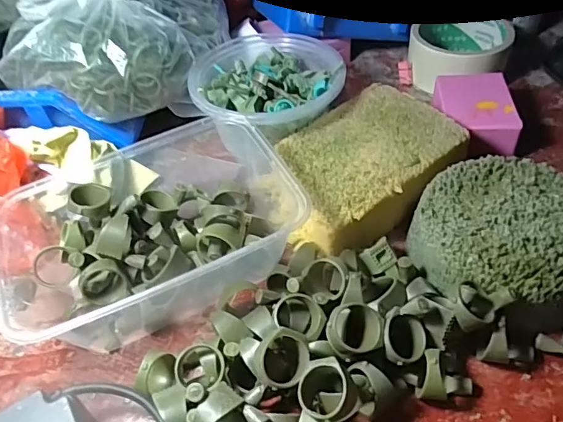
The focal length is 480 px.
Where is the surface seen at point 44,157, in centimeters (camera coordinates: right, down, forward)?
(-15.9, -3.6, 32.6)

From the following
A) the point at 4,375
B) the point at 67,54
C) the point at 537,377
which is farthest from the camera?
the point at 67,54

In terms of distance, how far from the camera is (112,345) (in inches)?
11.21

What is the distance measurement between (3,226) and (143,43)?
6.10 inches

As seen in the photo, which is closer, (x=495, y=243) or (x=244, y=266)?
(x=495, y=243)

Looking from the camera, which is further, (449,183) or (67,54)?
(67,54)

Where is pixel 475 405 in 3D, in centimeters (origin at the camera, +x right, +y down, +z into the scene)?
(9.8, 9.9, 24.2)

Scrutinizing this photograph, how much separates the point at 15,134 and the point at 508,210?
0.335 metres

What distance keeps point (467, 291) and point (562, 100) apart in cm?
25.5

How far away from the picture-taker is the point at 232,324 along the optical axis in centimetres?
26.3

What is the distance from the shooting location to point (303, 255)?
291 mm

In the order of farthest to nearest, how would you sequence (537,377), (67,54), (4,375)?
1. (67,54)
2. (4,375)
3. (537,377)

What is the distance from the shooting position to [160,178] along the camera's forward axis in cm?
38.3

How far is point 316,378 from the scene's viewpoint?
232 mm

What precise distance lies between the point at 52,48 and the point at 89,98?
39mm

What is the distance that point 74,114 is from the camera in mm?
350

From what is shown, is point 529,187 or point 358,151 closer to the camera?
point 529,187

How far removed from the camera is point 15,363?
0.287m

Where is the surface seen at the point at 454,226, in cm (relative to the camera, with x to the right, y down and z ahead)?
(9.8, 0.9, 27.1)

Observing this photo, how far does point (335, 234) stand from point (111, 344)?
5.79 inches

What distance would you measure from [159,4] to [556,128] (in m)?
0.331

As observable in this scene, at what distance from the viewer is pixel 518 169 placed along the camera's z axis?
294mm

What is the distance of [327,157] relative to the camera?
323 mm
